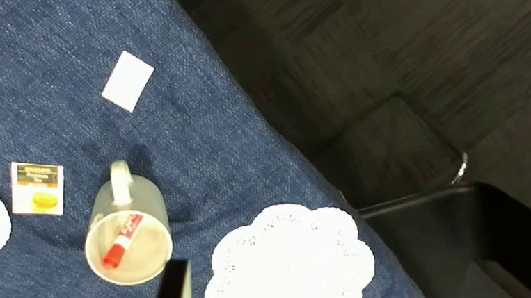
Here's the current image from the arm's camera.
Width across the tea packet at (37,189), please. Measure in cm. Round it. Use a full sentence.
Width-wise, the tea packet at (37,189) comes in at 6 cm.
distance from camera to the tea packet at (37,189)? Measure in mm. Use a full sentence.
The distance between the lens and the tea packet at (37,189) is 613 mm.
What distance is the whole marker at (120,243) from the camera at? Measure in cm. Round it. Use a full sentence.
The distance between the lens and the whole marker at (120,243) is 54 cm.
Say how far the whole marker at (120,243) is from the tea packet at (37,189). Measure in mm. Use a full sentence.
The 3D distance between the whole marker at (120,243) and the tea packet at (37,189) comes to 153 mm.
